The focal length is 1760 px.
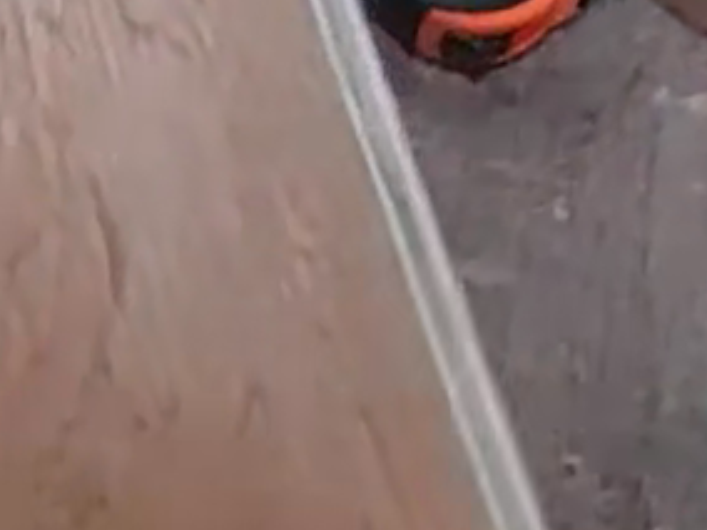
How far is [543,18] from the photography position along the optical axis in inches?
21.33

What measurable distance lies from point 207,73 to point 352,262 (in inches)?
2.06

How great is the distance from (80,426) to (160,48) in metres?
0.086

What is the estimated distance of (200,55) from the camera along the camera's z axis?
15.14 inches

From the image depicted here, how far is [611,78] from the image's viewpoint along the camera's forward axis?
1.863 ft

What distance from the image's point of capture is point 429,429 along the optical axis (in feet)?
1.199

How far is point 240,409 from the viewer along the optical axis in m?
0.362

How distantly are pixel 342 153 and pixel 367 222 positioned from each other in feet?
0.053

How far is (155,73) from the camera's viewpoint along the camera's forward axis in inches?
15.02

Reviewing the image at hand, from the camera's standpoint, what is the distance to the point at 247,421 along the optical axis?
361mm

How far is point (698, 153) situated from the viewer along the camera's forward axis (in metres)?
0.562

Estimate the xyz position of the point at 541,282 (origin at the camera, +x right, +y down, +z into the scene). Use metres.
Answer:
(0.058, 0.005, 0.546)

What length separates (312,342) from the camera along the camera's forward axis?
36.9 centimetres

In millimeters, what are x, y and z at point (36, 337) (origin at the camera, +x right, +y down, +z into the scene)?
(-64, 14, 356)

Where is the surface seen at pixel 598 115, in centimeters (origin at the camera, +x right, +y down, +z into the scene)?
(7.9, -4.8, 56.5)

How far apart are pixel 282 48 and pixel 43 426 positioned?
9.9cm
